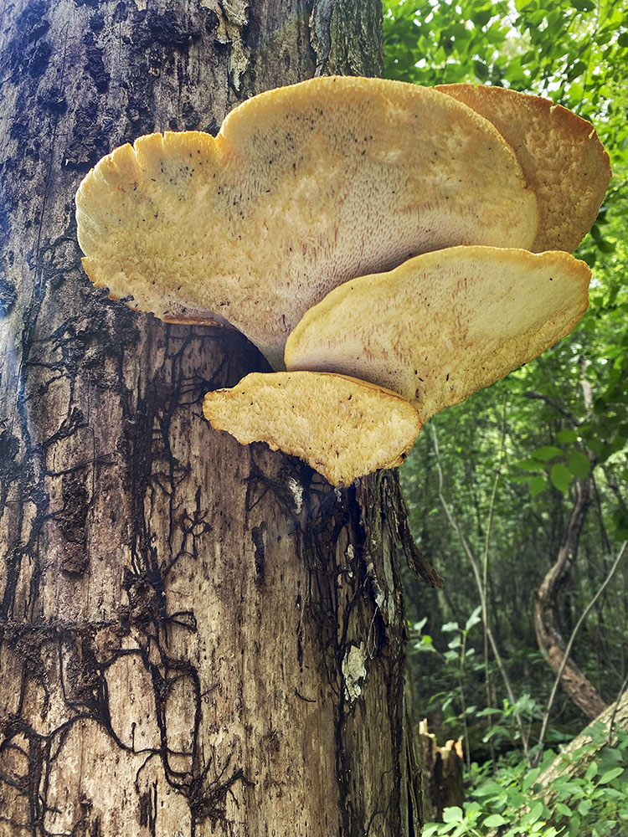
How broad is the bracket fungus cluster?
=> roughly 12.7 in
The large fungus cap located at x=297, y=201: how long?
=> 10.9 in or so.
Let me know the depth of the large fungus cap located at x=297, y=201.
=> Close to 17.8 in.
